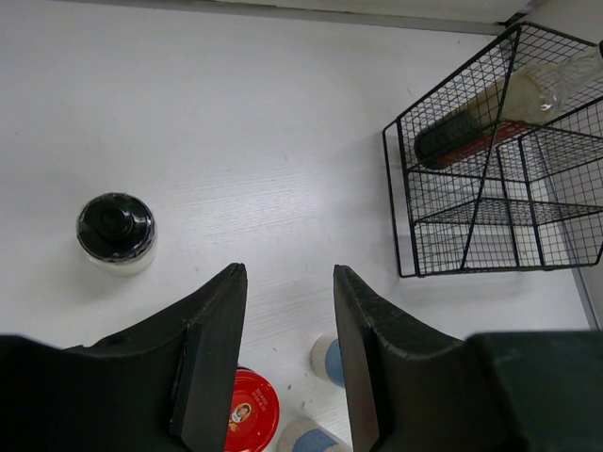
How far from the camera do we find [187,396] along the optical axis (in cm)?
7.4

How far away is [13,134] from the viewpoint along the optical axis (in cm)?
37.3

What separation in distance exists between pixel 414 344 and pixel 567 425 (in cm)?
4.0

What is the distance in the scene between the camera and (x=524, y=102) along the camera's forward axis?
0.392 meters

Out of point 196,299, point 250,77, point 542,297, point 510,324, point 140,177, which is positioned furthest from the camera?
point 542,297

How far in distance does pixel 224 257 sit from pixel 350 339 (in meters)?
0.348

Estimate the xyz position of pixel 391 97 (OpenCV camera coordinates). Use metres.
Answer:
(0.137, -0.210, 0.577)

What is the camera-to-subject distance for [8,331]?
340 mm

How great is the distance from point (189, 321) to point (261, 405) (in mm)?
226

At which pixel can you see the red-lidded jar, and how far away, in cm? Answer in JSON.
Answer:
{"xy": [247, 414], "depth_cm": 27.8}

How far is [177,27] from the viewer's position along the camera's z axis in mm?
465

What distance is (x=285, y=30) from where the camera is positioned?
0.527 m

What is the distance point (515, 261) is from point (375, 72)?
1.262ft

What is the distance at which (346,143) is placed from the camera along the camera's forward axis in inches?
20.74

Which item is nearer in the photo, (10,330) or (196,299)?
(196,299)

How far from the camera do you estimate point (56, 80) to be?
39.8 centimetres

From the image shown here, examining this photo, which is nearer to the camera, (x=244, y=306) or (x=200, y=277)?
(x=244, y=306)

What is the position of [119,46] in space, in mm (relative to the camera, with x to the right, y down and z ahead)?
(-219, -219, 432)
